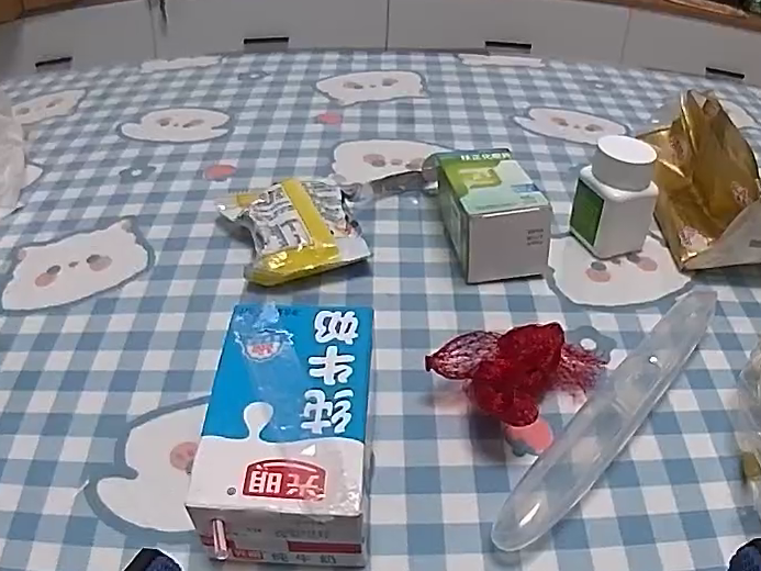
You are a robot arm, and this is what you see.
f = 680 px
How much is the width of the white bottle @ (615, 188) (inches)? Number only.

1.9

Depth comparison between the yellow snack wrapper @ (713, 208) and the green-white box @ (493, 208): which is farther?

yellow snack wrapper

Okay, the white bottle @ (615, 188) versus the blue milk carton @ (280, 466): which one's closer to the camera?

blue milk carton

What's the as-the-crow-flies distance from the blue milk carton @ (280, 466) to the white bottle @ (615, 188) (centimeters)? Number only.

25.9

